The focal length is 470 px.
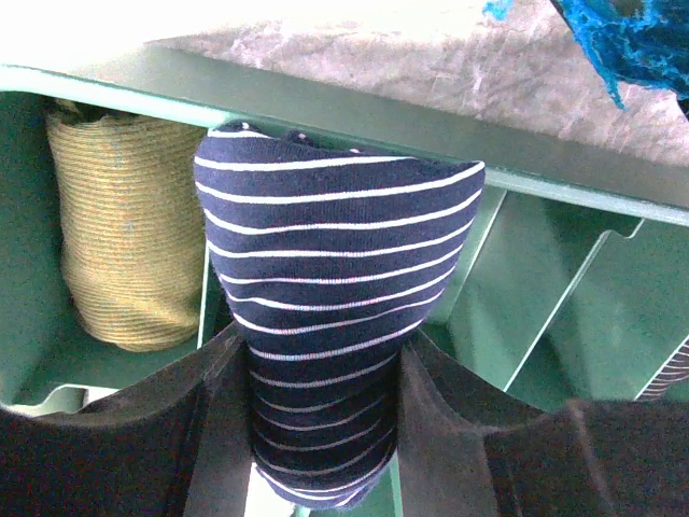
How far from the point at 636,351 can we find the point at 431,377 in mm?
153

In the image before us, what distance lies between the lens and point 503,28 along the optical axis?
172 mm

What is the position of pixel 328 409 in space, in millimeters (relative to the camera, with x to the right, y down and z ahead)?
(-4, 36, 111)

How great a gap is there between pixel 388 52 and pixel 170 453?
0.518 ft

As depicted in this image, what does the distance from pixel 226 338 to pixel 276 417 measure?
0.023 meters

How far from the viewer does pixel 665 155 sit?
206 mm

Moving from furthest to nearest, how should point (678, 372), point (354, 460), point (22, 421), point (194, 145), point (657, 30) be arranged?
point (678, 372) → point (194, 145) → point (354, 460) → point (657, 30) → point (22, 421)

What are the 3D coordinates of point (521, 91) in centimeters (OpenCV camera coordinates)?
(7.1, -6.7, 18.6)

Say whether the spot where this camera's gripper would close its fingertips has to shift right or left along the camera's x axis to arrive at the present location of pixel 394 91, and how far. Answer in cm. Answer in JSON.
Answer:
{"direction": "right", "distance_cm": 2.5}

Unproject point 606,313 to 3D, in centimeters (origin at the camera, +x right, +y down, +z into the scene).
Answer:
(11.9, 2.5, 21.1)

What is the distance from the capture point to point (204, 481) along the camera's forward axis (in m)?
0.077

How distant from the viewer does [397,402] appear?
10.3 cm

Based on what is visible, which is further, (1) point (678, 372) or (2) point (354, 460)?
(1) point (678, 372)

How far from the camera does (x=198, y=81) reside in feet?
0.399

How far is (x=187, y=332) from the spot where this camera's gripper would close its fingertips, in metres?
0.073

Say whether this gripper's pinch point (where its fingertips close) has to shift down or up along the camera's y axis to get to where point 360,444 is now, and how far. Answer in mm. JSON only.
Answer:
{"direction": "down", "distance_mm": 29}

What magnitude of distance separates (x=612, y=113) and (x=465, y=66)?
0.068 m

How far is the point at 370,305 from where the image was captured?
10.1 cm

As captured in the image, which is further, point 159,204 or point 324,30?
point 324,30

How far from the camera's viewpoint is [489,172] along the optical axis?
0.338 ft

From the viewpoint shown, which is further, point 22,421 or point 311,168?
point 311,168

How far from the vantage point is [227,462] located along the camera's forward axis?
0.301 ft

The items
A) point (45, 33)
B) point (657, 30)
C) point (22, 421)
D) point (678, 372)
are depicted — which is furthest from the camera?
point (678, 372)

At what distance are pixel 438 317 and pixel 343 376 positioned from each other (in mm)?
148

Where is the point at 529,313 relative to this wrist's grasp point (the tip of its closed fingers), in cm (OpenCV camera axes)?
(7.6, 0.3, 2.8)

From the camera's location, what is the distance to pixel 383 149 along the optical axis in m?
0.093
